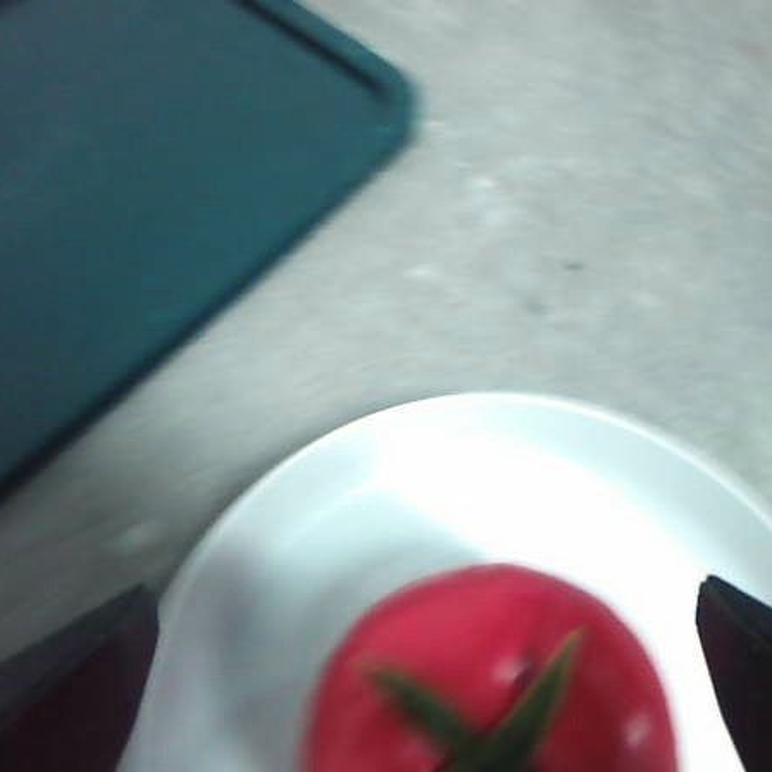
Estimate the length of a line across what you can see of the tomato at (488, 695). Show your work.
Real size ≈ 7.0 cm
Endpoints: (314, 695), (666, 695)
Size in pixels = 666 - 314 = 352 px
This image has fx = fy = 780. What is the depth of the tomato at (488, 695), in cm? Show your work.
Distance from the camera = focal length * real size / size in pixels = 780 * 7.0 / 352 = 15.5 cm
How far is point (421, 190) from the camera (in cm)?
28.8
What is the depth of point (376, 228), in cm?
27.7
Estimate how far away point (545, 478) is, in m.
0.235
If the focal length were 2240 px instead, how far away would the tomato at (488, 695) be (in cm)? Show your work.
Distance from the camera = focal length * real size / size in pixels = 2240 * 7.0 / 352 = 44.5 cm
